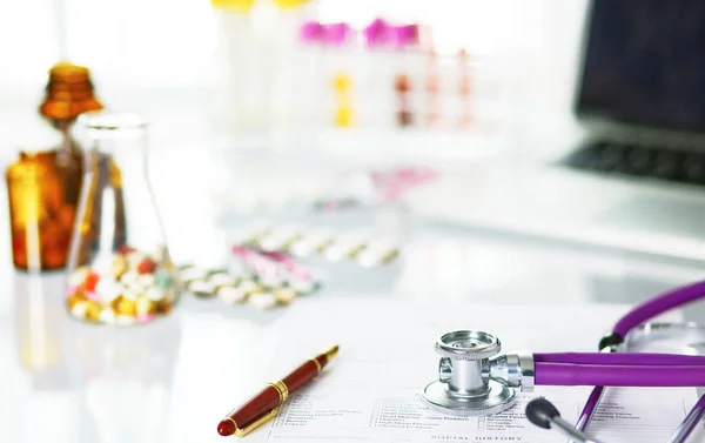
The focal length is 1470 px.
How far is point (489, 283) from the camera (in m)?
0.850
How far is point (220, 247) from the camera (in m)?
0.919
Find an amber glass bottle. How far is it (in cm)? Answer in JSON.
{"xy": [49, 175], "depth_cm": 89.0}
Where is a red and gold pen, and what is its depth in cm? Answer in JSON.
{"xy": [273, 397], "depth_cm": 67.9}
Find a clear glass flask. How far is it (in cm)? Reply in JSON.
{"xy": [119, 229], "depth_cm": 82.9}
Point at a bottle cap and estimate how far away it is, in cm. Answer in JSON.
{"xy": [68, 93], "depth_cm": 89.0}
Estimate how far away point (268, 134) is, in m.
1.190
